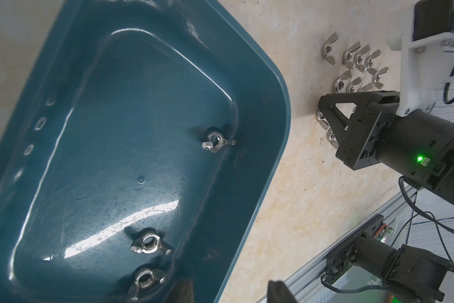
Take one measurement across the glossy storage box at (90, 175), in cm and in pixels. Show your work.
Real size ≈ 16.5 cm
Endpoints: (3, 136), (242, 244)
Size in the image = √((242 − 3)² + (244 − 136)²) = 262 px
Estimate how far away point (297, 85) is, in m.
0.272
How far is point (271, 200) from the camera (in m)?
0.297
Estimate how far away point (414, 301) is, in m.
0.363
